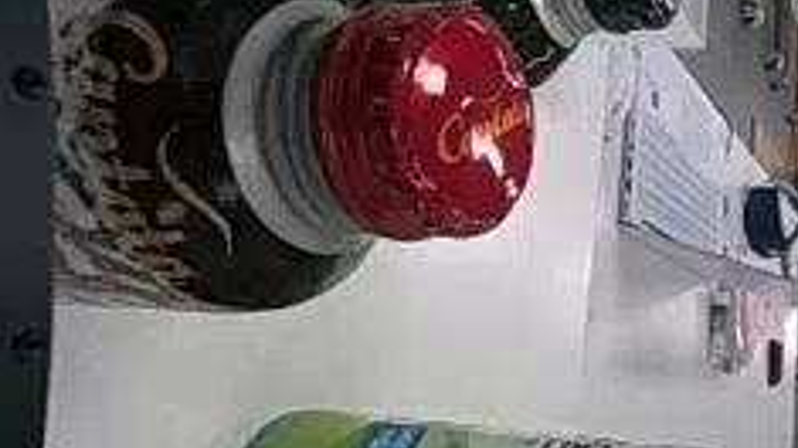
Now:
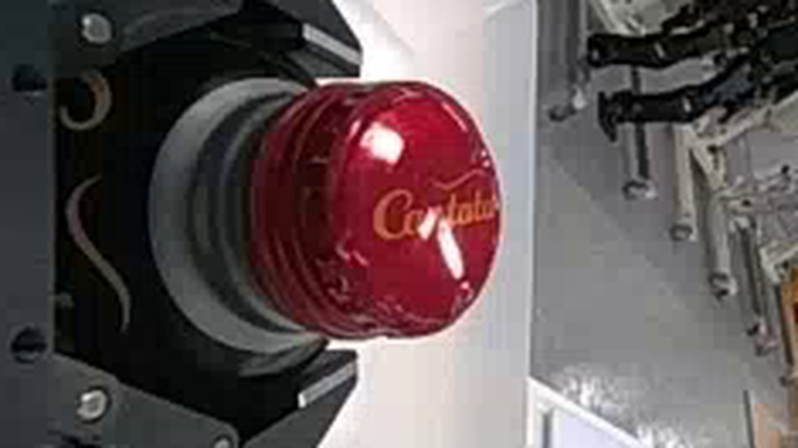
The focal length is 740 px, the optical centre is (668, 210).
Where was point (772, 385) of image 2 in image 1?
[778, 120]
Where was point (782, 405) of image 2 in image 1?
[784, 141]
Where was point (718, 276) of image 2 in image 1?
[748, 3]
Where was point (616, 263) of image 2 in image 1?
out of view
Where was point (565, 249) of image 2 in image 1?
out of view
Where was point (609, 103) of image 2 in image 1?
out of view
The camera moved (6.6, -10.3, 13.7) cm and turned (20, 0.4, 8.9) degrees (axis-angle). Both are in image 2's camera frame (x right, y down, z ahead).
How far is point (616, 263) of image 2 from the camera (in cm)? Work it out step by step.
Match in image 1: out of view, so can't triangulate
Estimated depth ≈ 278.8 cm
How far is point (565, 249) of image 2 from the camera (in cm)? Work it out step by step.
Match in image 1: out of view, so can't triangulate
Estimated depth ≈ 239.3 cm
